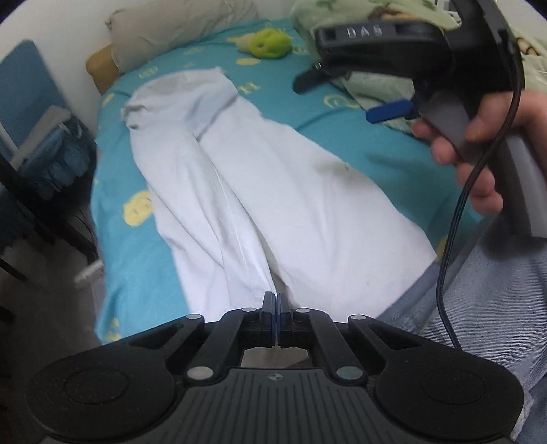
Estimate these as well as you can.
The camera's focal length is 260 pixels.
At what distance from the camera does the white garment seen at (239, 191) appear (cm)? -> It's 34.1 cm away.
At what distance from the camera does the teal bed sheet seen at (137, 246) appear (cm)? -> It's 34.1 cm away.
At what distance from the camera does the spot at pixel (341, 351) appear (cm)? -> It's 7.1 cm away.
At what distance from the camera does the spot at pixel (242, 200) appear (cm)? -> It's 33.3 cm away.
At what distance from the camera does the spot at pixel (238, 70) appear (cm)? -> It's 60.8 cm away.
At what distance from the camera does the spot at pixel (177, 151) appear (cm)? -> It's 38.1 cm away.
